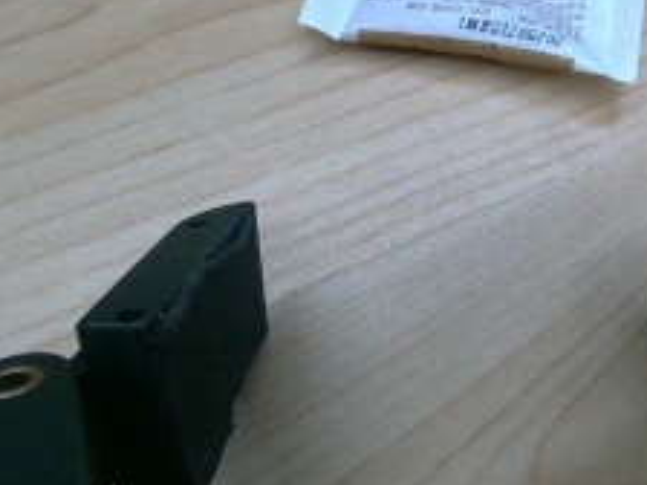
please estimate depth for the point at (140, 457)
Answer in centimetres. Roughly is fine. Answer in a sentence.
Along the camera's viewing axis, the point at (140, 457) is 7cm out.
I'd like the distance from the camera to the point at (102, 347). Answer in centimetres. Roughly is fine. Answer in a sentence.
The point at (102, 347) appears at a camera distance of 7cm.
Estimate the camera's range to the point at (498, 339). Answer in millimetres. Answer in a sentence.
The point at (498, 339) is at a depth of 101mm.
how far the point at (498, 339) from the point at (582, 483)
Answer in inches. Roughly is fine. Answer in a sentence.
Measured in 3D, the distance from the point at (498, 339) to the point at (582, 483) is 1in.
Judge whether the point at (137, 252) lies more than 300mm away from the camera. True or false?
false
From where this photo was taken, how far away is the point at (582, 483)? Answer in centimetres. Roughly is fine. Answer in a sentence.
Along the camera's viewing axis, the point at (582, 483) is 9cm out.
